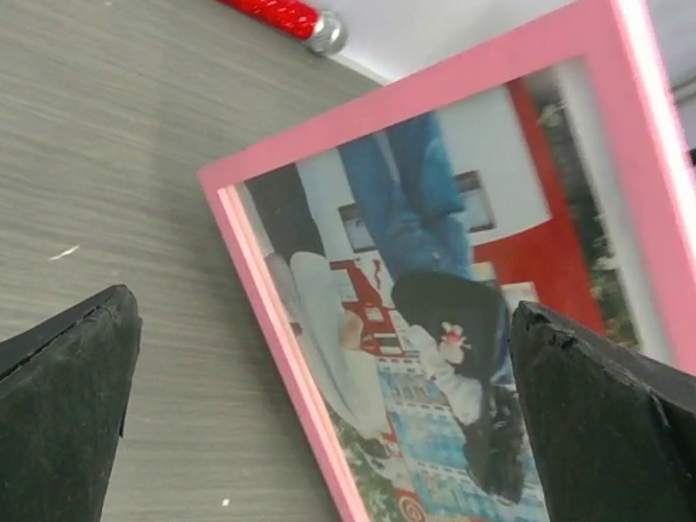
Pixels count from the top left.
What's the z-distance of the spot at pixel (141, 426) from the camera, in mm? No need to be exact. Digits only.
480

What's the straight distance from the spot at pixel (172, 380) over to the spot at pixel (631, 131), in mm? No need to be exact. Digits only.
391

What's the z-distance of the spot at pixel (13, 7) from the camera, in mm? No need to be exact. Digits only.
508

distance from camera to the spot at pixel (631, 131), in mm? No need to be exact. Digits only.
279

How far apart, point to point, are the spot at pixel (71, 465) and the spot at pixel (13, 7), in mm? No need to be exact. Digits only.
527

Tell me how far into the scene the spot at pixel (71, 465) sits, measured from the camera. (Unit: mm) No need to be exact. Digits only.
111

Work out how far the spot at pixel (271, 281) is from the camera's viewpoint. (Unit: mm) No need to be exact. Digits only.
468

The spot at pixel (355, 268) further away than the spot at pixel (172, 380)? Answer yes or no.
No.

